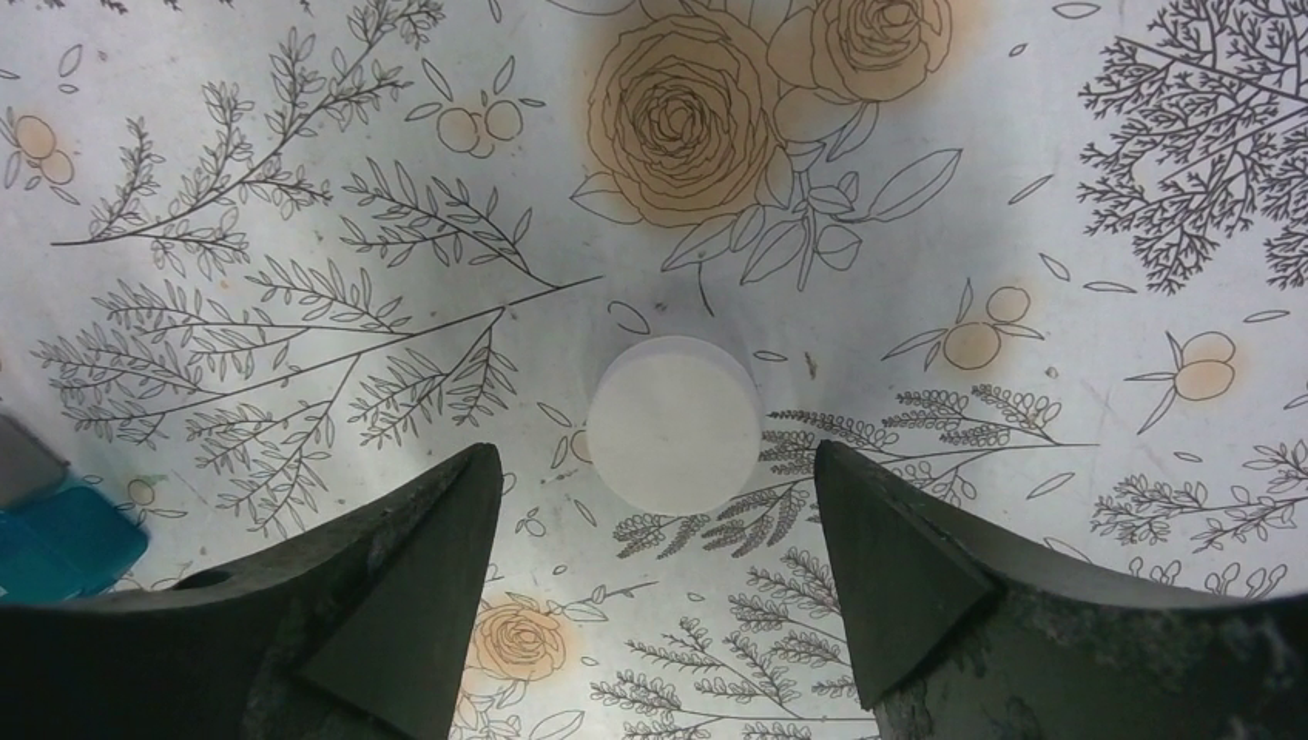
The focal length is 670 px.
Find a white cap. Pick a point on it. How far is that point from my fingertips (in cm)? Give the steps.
Where the fingertips would meet: pixel (656, 459), depth: about 14.9 cm
White cap: pixel (674, 424), depth: about 14.1 cm
Forward = object depth - fingertip depth = 14.1 - 14.9 = -0.8 cm
Right of the fingertips: about 0.4 cm
Down from the fingertips: about -0.8 cm
Total distance = sqrt(forward^2 + right^2 + down^2) = sqrt((-0.8)^2 + 0.4^2 + (-0.8)^2) = 1.2 cm
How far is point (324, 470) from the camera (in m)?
0.17
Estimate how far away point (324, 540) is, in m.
0.09
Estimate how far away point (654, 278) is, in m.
0.15
